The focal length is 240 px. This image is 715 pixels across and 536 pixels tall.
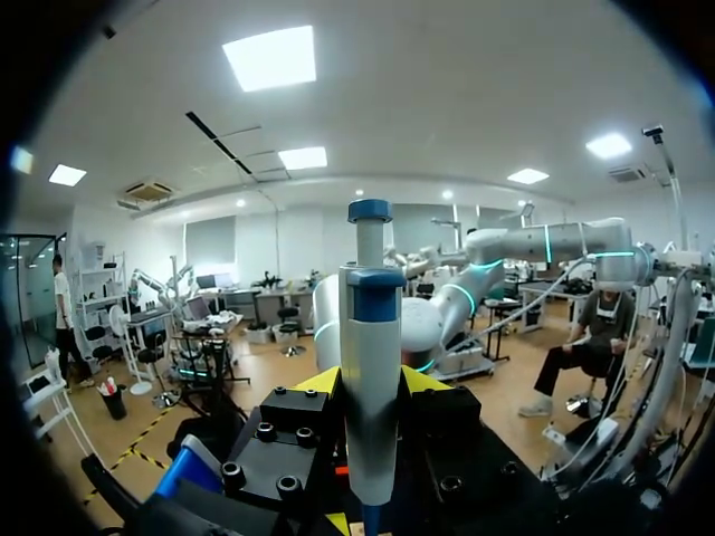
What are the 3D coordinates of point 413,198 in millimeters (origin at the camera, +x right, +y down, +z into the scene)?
(976, -1769, 4871)

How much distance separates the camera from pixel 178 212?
11.678ft

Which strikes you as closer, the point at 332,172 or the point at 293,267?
the point at 332,172

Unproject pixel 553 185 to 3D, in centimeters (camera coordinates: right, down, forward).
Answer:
(378.4, -192.7, 348.2)

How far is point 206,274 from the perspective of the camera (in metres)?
4.89

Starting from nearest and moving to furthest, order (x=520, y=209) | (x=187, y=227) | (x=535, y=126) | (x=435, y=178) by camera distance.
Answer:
(x=535, y=126) < (x=435, y=178) < (x=187, y=227) < (x=520, y=209)

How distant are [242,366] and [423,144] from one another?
3617 mm

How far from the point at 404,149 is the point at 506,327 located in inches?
125.89

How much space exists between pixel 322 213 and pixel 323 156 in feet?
7.83

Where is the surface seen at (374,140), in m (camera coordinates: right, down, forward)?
(0.071, -1.671, 2.487)

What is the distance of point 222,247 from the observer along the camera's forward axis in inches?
194.66

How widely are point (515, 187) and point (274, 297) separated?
16.847 ft

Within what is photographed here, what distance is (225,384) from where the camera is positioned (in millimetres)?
2050

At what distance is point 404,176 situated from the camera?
3.71 m

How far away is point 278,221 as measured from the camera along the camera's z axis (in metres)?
4.99

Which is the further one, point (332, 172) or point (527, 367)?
point (332, 172)

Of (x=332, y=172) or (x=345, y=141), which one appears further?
(x=332, y=172)

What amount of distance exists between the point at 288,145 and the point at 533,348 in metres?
4.02

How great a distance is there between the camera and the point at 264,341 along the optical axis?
3.45 meters

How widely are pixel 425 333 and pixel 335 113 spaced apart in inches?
89.74

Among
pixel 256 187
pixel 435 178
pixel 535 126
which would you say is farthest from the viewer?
pixel 435 178

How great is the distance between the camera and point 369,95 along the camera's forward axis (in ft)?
5.21

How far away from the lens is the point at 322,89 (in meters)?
1.45
